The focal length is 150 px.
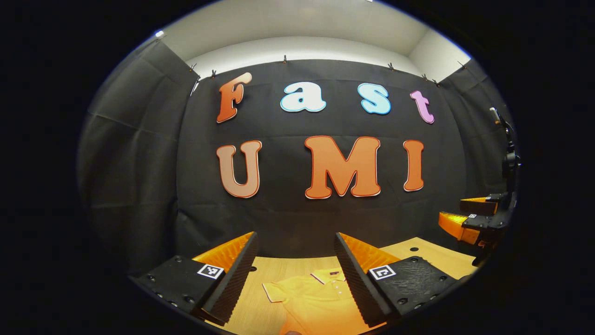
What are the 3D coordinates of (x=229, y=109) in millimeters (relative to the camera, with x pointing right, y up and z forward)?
(-402, 413, 747)

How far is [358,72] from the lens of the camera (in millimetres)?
747

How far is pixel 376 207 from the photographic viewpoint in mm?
680

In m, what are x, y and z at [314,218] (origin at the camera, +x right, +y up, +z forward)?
(0.093, -0.284, 0.735)

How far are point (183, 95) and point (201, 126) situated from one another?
0.38 meters

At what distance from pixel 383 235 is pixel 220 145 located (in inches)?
43.27

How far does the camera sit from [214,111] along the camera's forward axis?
750 mm

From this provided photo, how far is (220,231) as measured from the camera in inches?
28.18

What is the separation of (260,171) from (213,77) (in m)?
0.91

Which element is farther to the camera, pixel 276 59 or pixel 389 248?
pixel 276 59

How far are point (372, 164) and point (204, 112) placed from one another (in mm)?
1049

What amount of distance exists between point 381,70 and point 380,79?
0.14m

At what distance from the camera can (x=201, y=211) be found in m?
0.71

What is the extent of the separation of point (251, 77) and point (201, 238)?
119.8 centimetres

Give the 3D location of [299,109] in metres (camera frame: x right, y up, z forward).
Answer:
(0.013, 0.380, 0.748)

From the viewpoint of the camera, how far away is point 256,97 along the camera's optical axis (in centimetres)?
74.3

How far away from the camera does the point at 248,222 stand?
0.72 metres

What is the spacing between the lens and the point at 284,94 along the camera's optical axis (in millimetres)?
749

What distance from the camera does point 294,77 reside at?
754mm
